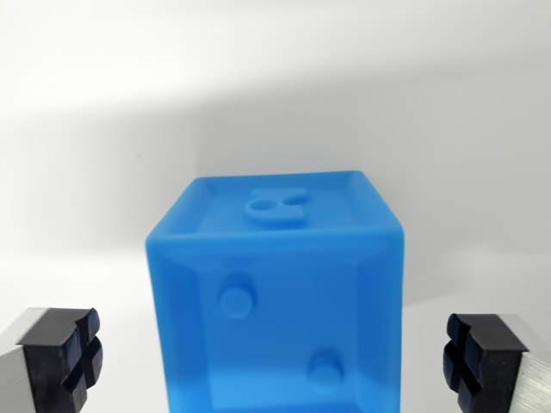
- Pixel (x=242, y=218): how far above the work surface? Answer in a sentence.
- Relative to the work surface, the height of pixel (x=242, y=218) is 3.5 cm.
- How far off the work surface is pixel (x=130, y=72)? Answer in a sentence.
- Pixel (x=130, y=72) is 0.0 cm above the work surface.
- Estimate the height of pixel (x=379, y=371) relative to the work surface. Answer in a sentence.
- Measured up from the work surface, pixel (x=379, y=371) is at 4.8 cm.
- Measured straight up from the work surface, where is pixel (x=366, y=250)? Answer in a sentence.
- Measured up from the work surface, pixel (x=366, y=250) is at 4.9 cm.
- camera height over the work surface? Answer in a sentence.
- The camera is 13.5 cm above the work surface.
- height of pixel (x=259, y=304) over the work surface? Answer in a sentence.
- Measured up from the work surface, pixel (x=259, y=304) is at 4.8 cm.
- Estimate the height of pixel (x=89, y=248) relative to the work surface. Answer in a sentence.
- Relative to the work surface, the height of pixel (x=89, y=248) is 0.0 cm.
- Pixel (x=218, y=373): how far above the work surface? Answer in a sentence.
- Pixel (x=218, y=373) is 4.9 cm above the work surface.
